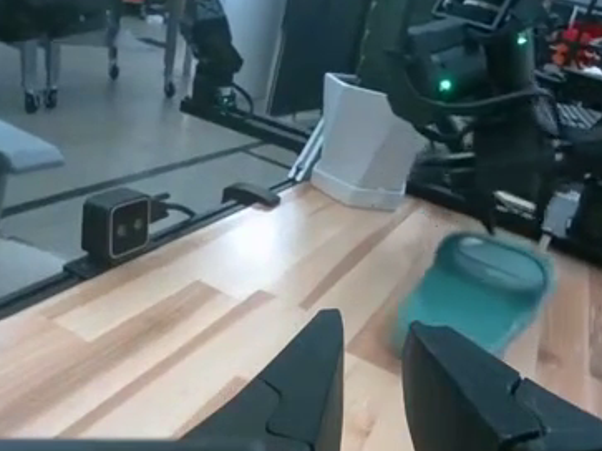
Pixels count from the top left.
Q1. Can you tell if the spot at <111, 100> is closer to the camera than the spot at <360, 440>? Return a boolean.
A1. false

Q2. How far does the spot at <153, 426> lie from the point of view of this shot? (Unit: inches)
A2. 11.4 inches

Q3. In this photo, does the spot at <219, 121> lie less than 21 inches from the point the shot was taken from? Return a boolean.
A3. false

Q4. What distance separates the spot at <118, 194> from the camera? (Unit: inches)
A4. 16.3 inches

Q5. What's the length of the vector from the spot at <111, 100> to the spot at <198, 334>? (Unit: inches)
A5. 142.8 inches

